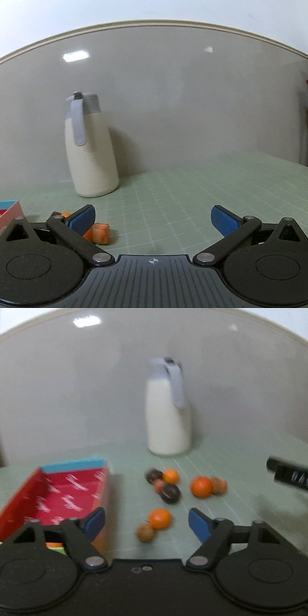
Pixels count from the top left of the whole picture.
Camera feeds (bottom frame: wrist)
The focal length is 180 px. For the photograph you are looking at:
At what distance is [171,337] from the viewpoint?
0.482 meters

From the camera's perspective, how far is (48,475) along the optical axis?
34.7cm

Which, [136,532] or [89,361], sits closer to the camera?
[136,532]

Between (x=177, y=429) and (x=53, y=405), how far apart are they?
421 millimetres

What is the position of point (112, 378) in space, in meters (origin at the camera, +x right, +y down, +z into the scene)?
(-0.131, -0.269, 0.513)

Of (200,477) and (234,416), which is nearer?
(200,477)

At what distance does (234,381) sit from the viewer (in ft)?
1.866

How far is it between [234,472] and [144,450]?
0.922 ft

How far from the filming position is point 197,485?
0.294 meters

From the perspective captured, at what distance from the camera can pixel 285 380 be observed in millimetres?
588

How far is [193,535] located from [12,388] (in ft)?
2.345

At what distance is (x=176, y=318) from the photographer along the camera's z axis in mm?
456

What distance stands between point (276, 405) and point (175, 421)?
565 mm

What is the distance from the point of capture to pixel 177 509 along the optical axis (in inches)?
11.11

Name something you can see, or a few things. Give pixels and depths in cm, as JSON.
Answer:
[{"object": "green mat", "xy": [246, 473], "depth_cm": 36.6}, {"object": "red box", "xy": [67, 495], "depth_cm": 32.8}, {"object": "brown fruit", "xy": [145, 532], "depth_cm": 21.4}]

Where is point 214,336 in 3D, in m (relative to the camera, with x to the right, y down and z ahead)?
(0.221, -0.455, 0.494)

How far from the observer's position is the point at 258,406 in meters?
0.620

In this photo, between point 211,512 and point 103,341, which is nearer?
point 211,512
